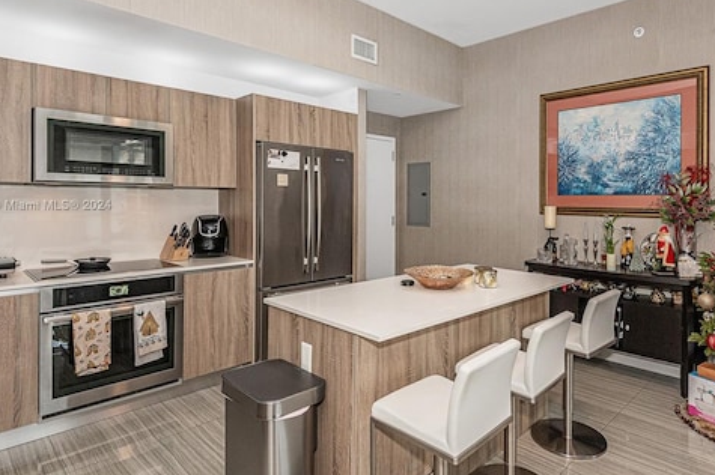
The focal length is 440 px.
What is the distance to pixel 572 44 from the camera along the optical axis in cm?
390

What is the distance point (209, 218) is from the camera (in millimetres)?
3858

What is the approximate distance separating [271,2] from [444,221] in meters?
3.06

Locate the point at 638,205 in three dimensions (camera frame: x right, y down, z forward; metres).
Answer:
(2.43, -0.28, 3.56)

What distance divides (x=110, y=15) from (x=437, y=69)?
304cm

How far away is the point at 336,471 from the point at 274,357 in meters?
0.61

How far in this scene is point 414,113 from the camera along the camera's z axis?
17.7ft

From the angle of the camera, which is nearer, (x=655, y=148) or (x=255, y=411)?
(x=255, y=411)

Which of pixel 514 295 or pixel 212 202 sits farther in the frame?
pixel 212 202

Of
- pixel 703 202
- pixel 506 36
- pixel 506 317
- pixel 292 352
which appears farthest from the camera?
pixel 506 36

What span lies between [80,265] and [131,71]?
1.51m

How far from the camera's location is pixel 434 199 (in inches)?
211

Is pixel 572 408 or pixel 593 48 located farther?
pixel 593 48

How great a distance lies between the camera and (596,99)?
12.3ft

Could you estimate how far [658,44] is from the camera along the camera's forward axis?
3365 millimetres

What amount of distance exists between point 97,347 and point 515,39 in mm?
4491

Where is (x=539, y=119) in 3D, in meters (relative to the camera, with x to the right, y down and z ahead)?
(1.85, -1.20, 4.21)

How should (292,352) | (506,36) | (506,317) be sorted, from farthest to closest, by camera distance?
(506,36), (506,317), (292,352)

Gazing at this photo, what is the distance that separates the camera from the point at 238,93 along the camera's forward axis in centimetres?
412

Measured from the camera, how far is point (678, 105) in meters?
3.29

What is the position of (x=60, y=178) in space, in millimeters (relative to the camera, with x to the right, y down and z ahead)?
(-1891, -396, 3022)

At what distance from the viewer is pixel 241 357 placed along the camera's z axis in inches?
145

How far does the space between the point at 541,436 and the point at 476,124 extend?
3300 mm
